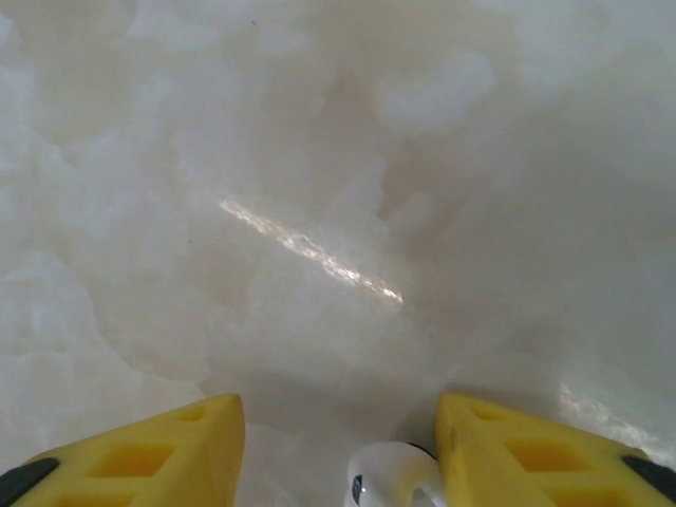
> If I'm looking through this camera, how far away is the counter at <317, 158> in cm?
10.0
> Please report the distance between the lens and the bud at <389, 477>. Give it in cm.
8.9
> Need depth of pixel <23, 327> from the camera. Give it in cm.
12.1
> Work out how far pixel <90, 345> is from the bud at <389, 477>. Give it in cm.
8.8
> Depth reading at pixel <51, 18> in cm?
11.7
> Depth to pixel <218, 131>, please. Give it in cm.
10.5
> What's the camera's distance to pixel <481, 19> in cm?
9.0
> From the viewpoint of this shot, is pixel <446, 476> under 4 centimeters away?
No
